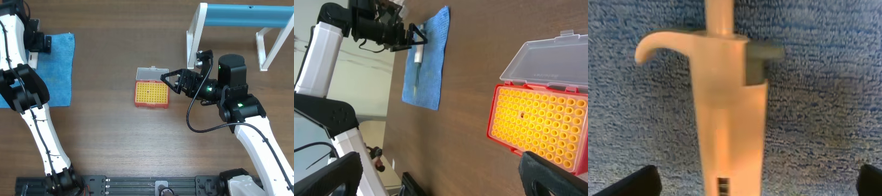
Operator: Straight-line distance, gripper fingertips to the blue cloth seen at column 872, row 82?
Robot: approximately 3 inches
Operator: Looking at the image, does the pipette seen at column 729, row 115 sit to the right of the end effector? Return a boolean.
Robot: false
